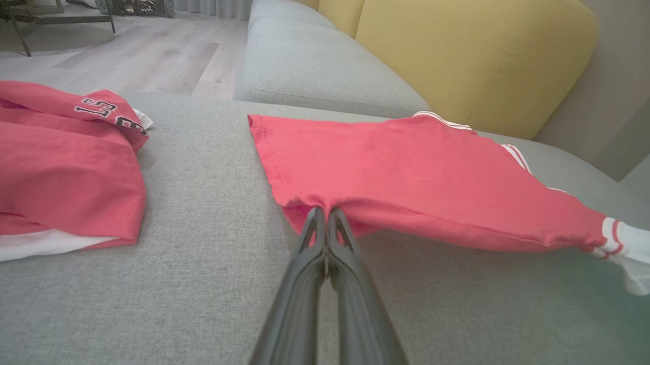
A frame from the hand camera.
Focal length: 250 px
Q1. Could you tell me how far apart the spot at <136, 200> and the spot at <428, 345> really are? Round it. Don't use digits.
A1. Twenty-six centimetres

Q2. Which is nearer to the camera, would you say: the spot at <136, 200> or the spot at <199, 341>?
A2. The spot at <199, 341>

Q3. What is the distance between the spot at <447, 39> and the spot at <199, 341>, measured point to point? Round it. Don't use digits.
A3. Ninety-four centimetres

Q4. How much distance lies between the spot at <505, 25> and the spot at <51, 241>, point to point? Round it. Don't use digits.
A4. Eighty-eight centimetres

